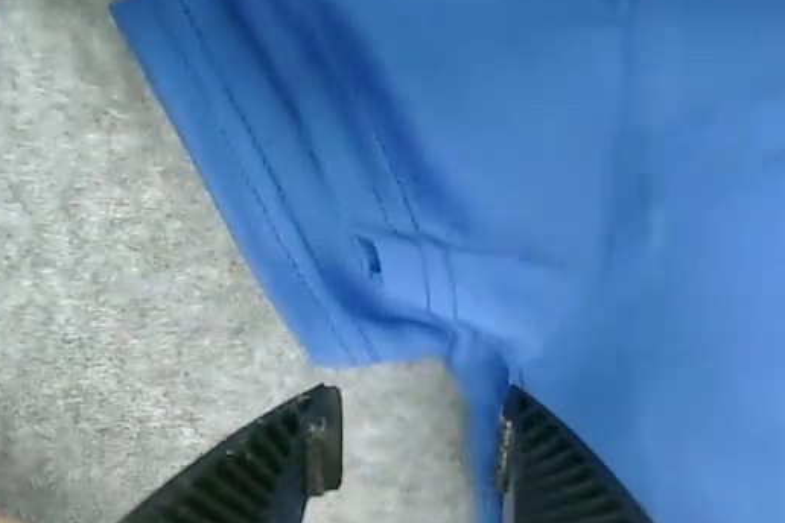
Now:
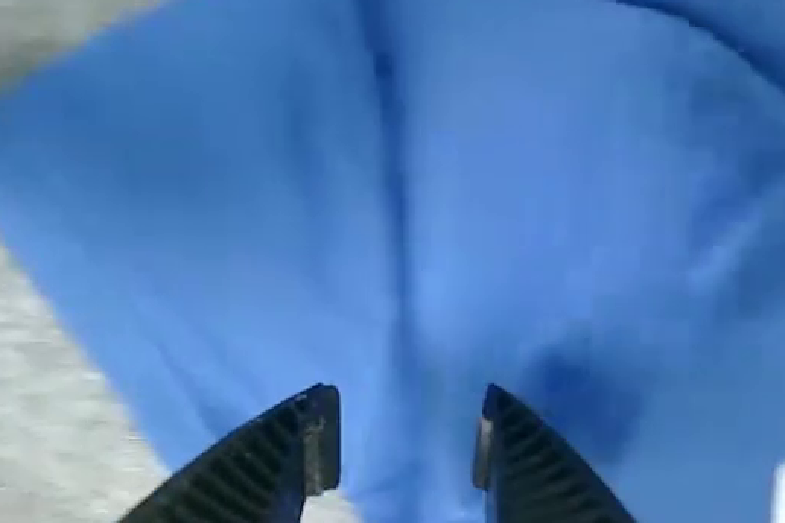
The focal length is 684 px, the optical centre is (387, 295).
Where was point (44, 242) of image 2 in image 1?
[181, 125]
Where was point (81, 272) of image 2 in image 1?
[212, 156]
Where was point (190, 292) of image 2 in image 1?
[315, 173]
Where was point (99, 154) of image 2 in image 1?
[250, 31]
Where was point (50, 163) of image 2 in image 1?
[202, 41]
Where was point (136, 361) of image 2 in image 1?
[252, 253]
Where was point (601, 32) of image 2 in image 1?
out of view
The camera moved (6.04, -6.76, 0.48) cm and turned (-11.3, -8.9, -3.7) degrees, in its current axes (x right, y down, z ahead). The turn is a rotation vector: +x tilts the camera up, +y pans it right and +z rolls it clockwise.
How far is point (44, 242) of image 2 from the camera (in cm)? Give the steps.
Match in image 1: (181, 125)
Lens distortion: small
Corrected for the turn = (181, 125) rotated by (11.3, 8.9, 3.7) degrees = (298, -30)
Parallax in y = -30 - 242 = -272 px
Pixels from centre = -30 - 295 = -325 px
Depth = (focal length * move down - pixels from centre * move ahead) / parallax = (684 * (-6.76) - (-325) * 0.48) / (-272) = (-4623.84 - (-156)) / (-272) = -4467.84 / (-272) = 16.4 cm
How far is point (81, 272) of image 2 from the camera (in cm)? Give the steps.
Match in image 1: (212, 156)
Lens distortion: small
Corrected for the turn = (212, 156) rotated by (11.3, 8.9, 3.7) degrees = (329, 5)
Parallax in y = 5 - 272 = -267 px
Pixels from centre = 5 - 295 = -290 px
Depth = (focal length * move down - pixels from centre * move ahead) / parallax = (684 * (-6.76) - (-290) * 0.48) / (-267) = (-4623.84 - (-139.2)) / (-267) = -4484.64 / (-267) = 16.8 cm
